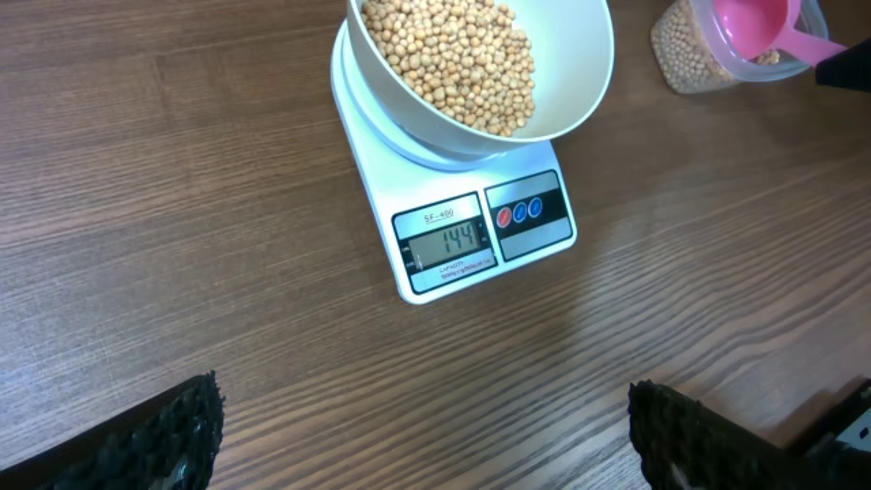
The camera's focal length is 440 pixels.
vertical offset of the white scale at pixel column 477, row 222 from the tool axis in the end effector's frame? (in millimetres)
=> Down 49 millimetres
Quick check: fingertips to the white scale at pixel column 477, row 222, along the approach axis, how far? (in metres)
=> Approx. 0.215 metres
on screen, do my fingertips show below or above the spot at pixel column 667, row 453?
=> Above
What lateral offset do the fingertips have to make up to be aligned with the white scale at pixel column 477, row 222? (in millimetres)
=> Right 28 millimetres
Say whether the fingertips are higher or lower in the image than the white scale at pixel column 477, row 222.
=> Lower
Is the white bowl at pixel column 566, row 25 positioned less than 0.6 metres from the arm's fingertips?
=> Yes
